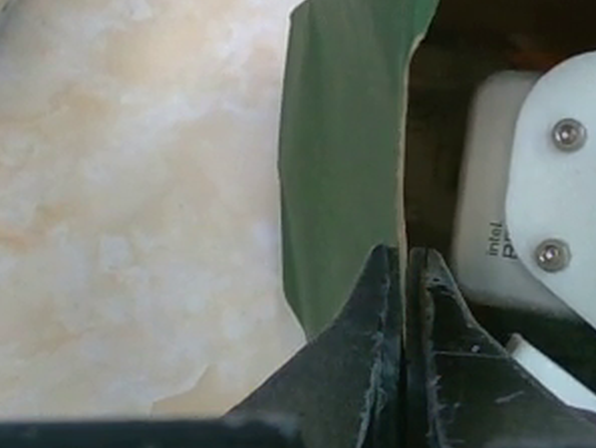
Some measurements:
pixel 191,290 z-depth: 0.383 m
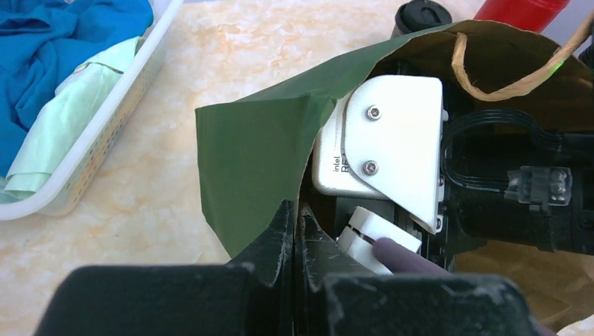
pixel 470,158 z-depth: 0.165 m
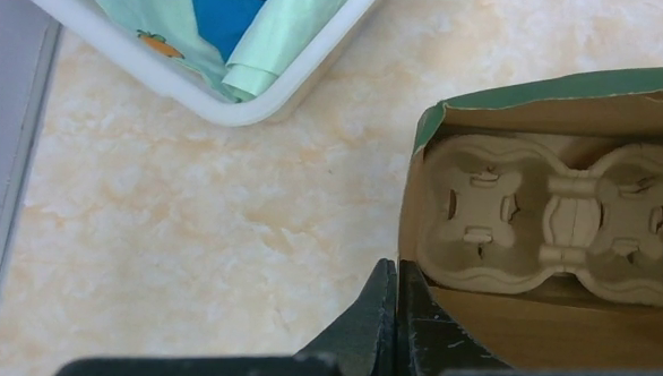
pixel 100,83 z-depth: 0.449 m
